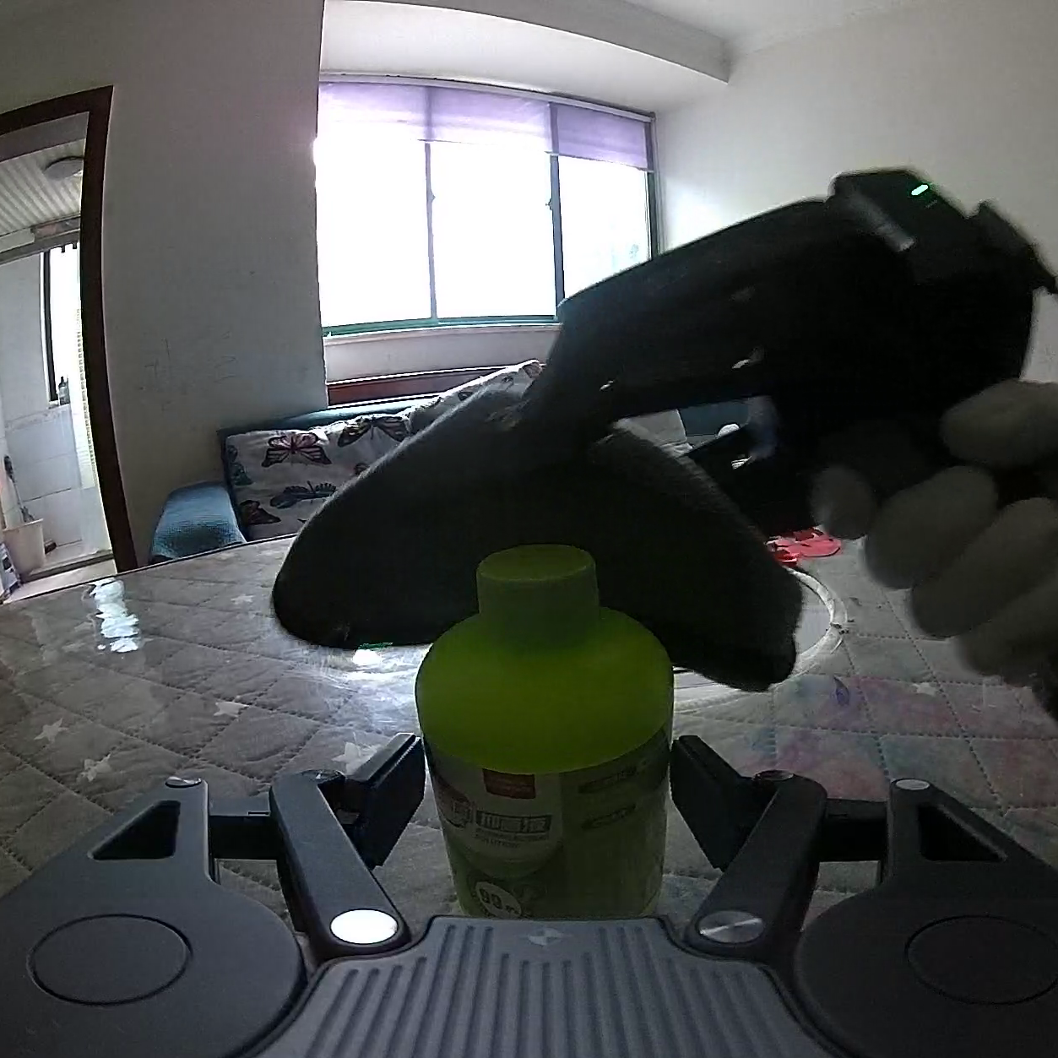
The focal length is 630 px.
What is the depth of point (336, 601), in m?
0.161
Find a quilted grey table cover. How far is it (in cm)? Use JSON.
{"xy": [82, 702], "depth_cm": 31.3}
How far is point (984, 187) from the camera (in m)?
1.418
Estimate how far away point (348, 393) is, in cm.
217.0
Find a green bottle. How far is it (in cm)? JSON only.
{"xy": [545, 727], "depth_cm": 11.3}
